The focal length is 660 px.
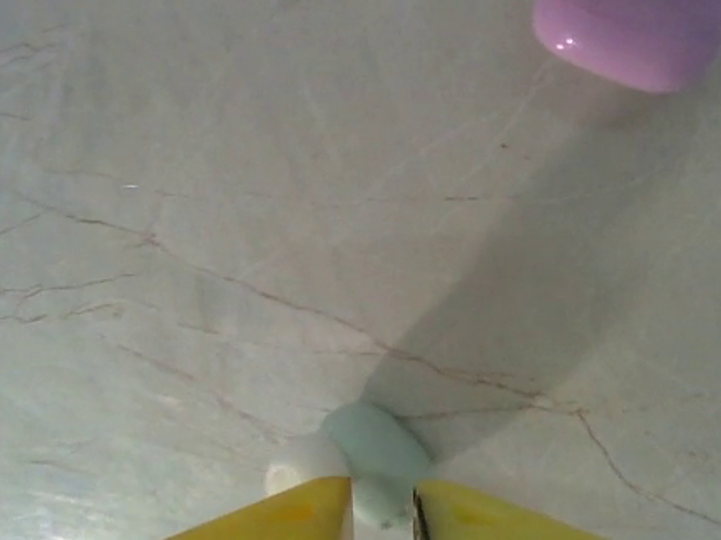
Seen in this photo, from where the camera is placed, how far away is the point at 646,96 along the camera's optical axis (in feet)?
0.276

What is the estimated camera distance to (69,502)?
0.145m

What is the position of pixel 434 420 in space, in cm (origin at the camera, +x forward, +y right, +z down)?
(11.0, 1.2, 2.5)

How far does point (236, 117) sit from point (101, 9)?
0.028 m

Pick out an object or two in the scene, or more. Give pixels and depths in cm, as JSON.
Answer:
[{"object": "purple earbud", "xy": [629, 2], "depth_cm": 6.9}]

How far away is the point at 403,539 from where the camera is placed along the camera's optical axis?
0.394ft

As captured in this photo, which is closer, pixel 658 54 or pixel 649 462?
pixel 658 54

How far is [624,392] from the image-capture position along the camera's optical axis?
98mm

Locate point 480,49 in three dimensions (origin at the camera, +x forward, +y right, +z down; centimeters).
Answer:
(8.8, 1.6, -3.0)

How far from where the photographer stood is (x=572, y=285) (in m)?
0.095

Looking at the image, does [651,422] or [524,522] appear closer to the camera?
[524,522]

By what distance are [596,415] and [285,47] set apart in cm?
7.3

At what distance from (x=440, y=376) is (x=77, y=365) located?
0.239 feet

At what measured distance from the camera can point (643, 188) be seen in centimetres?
8.8

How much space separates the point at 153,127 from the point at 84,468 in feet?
0.252

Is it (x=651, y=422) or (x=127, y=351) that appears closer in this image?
(x=651, y=422)

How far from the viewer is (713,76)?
0.266 ft

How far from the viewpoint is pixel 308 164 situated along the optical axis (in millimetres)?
102
